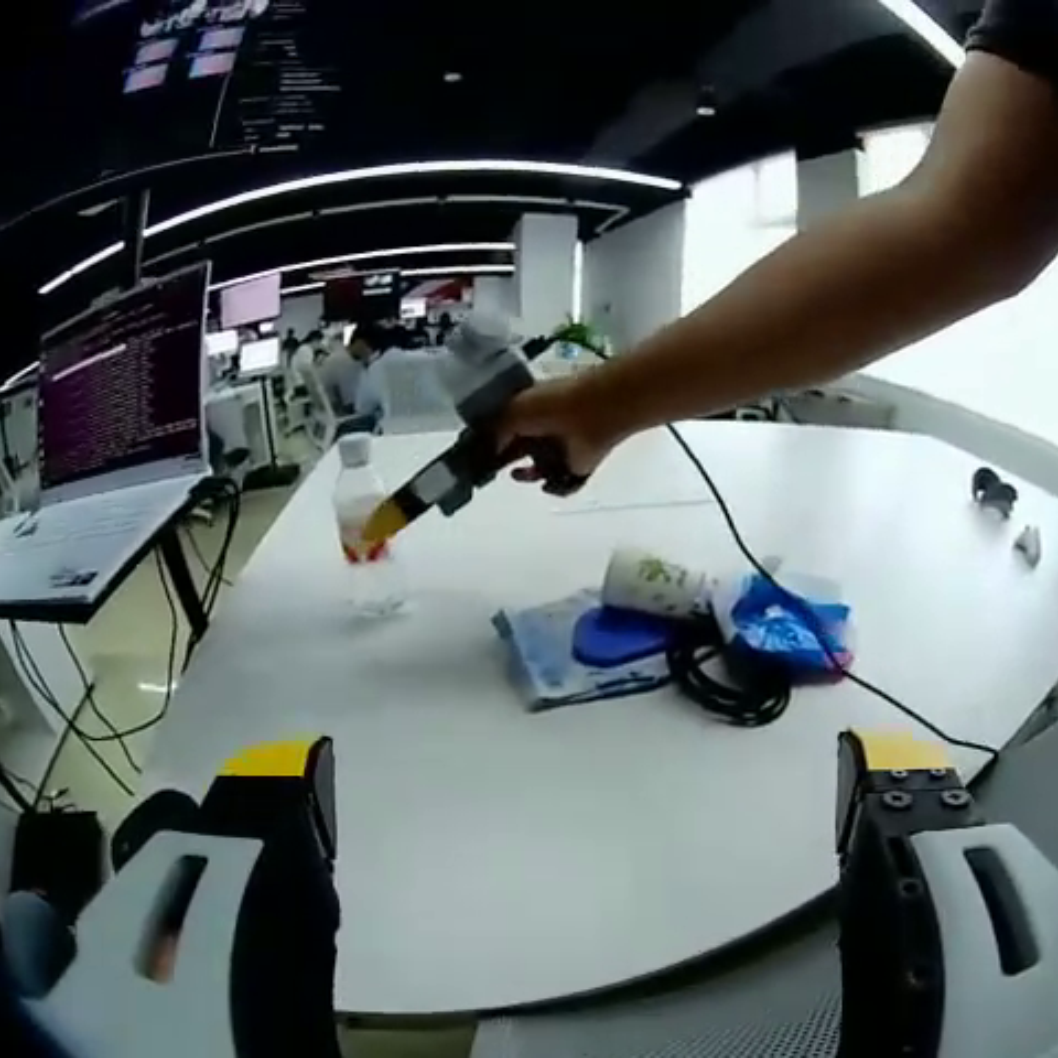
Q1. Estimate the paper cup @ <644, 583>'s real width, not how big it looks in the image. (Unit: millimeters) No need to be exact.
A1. 51 mm

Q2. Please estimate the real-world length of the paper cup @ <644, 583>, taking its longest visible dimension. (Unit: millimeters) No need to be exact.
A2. 94 mm

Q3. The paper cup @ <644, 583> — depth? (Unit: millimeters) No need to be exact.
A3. 400 mm

